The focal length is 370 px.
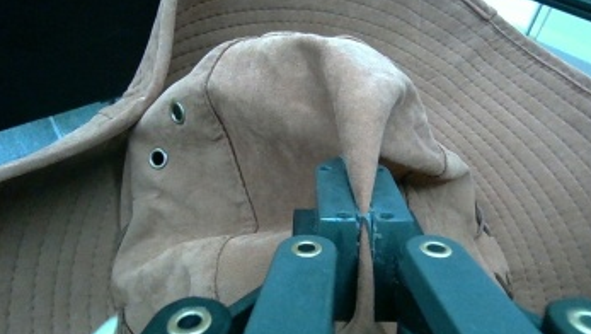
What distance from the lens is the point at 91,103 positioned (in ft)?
4.762

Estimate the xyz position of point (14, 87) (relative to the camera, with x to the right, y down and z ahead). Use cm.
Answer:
(-91.5, -25.9, 125.2)

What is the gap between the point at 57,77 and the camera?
1.307 m

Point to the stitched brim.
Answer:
(552, 147)

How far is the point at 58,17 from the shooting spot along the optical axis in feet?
3.836

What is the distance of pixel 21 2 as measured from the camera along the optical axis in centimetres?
109.3

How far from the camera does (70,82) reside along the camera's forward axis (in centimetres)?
134.8

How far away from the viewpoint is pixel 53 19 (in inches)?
45.83

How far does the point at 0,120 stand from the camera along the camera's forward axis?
51.53 inches

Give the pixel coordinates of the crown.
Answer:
[322,115]

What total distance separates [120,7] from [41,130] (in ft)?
1.880

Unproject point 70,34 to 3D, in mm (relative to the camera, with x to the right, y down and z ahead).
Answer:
(-721, -426, 1223)

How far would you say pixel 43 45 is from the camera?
1.200m

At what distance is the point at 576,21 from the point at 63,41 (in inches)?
65.40
